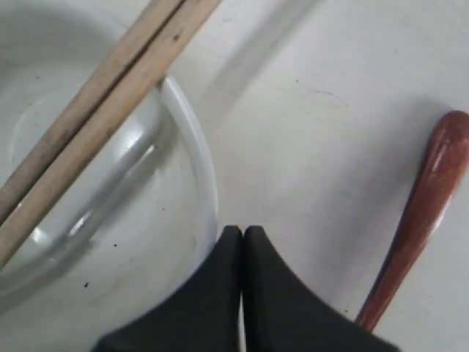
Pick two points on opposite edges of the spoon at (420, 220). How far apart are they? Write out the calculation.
Physical span ≈ 8.8 cm
Opposite edges: (385, 311), (464, 112)
Span in the image = √((464 − 385)² + (311 − 112)²) = 214 px
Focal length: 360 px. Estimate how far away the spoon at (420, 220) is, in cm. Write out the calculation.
Distance from the camera = focal length × physical span ÷ span in the image = 360 × 8.8 ÷ 214 = 14.8 cm
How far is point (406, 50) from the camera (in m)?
0.142
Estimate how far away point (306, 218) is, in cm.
15.7
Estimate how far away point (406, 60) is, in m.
0.142
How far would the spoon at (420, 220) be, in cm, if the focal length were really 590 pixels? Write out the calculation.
Distance from the camera = focal length × physical span ÷ span in the image = 590 × 8.8 ÷ 214 = 24.3 cm
